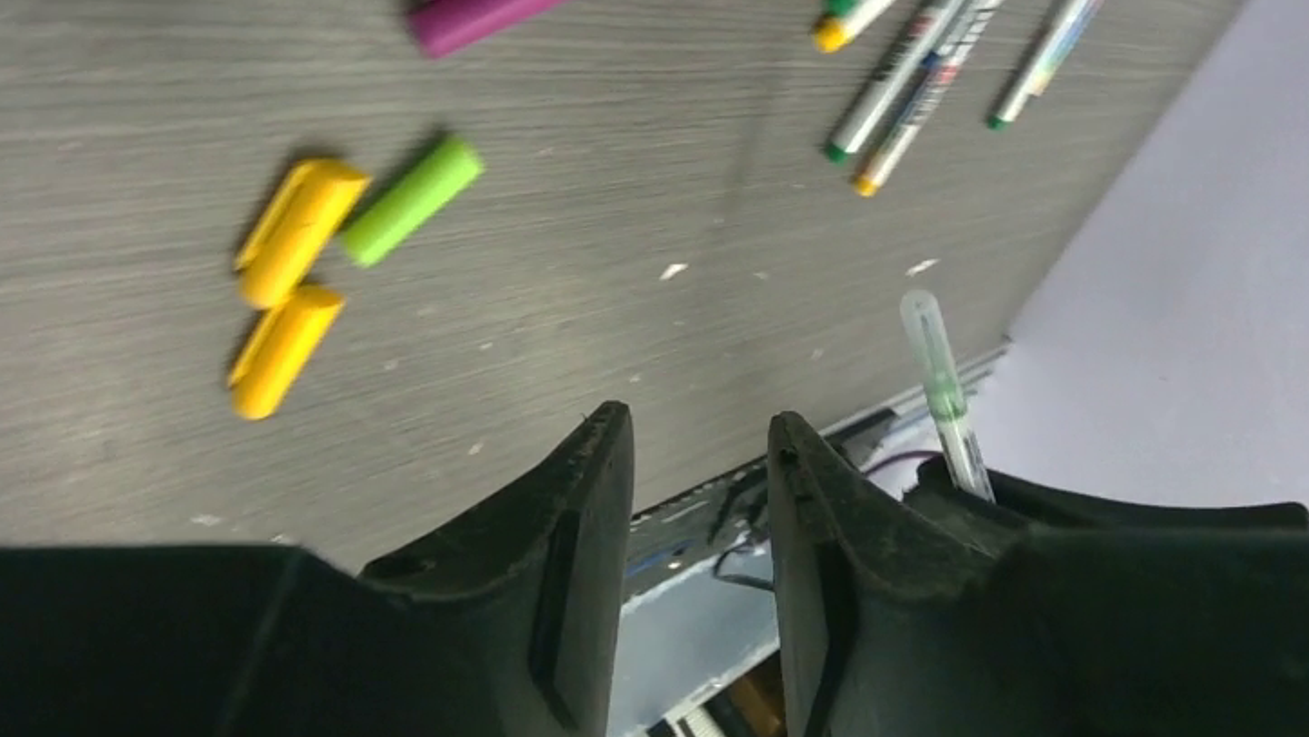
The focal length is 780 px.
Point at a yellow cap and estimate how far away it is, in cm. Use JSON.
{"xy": [296, 323], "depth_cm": 20.4}
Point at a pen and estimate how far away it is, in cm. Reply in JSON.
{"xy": [1022, 84], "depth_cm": 39.7}
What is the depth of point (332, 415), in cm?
24.9
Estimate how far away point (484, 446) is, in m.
0.316
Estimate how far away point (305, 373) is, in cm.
23.1
